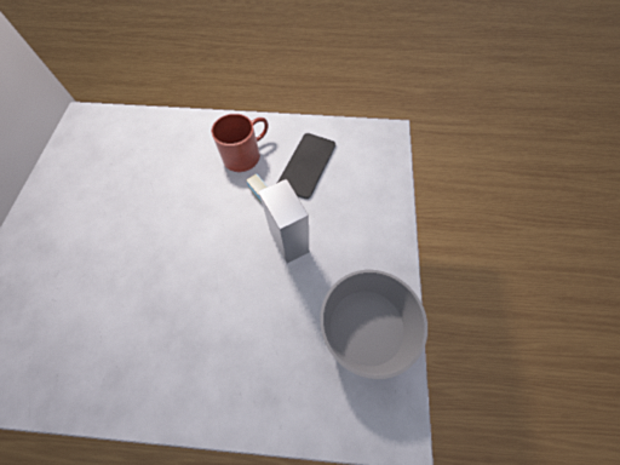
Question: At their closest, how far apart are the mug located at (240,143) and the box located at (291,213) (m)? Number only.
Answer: 0.144

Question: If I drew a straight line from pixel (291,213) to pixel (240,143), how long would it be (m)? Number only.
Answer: 0.206

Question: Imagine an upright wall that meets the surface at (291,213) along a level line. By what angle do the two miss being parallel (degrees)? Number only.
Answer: 90

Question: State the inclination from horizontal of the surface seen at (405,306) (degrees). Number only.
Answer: 74

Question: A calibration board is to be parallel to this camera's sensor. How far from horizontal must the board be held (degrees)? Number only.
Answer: 26

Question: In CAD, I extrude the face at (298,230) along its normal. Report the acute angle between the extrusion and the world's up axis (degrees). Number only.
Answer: 90

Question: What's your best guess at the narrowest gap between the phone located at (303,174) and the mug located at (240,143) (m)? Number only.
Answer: 0.058

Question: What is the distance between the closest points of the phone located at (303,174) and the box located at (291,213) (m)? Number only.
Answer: 0.052

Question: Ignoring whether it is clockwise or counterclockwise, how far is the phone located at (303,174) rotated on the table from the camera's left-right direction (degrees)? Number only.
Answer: 67

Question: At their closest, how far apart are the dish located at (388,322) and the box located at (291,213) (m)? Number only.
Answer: 0.082

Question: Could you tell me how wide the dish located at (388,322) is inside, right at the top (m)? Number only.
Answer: 0.139

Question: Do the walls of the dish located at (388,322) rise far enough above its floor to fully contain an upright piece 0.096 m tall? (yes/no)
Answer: No.

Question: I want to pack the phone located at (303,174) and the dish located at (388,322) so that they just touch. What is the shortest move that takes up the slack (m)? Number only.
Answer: 0.185

